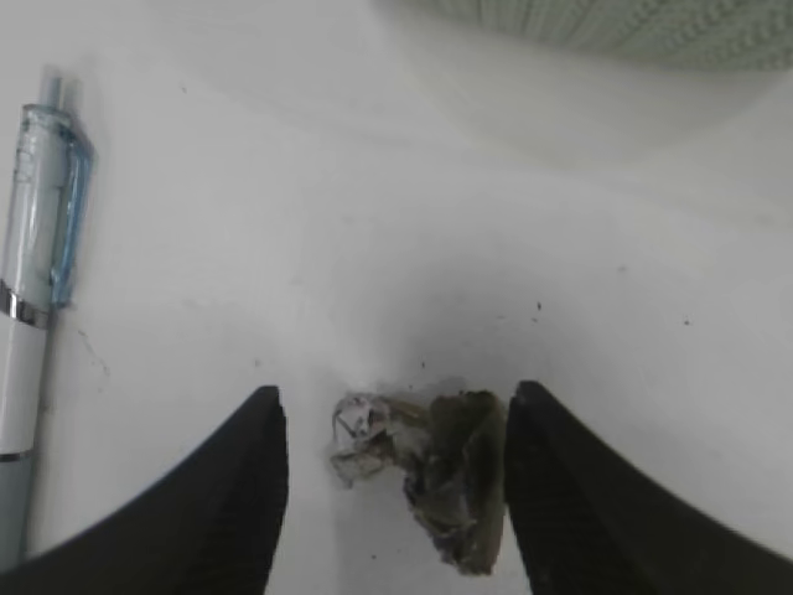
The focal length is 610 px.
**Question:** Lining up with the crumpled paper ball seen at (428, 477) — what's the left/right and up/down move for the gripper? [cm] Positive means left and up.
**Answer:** (-0.7, -1.1)

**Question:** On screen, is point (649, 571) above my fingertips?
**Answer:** no

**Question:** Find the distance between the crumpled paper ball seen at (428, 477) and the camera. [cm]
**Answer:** 11.8

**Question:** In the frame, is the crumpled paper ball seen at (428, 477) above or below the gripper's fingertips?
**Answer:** below

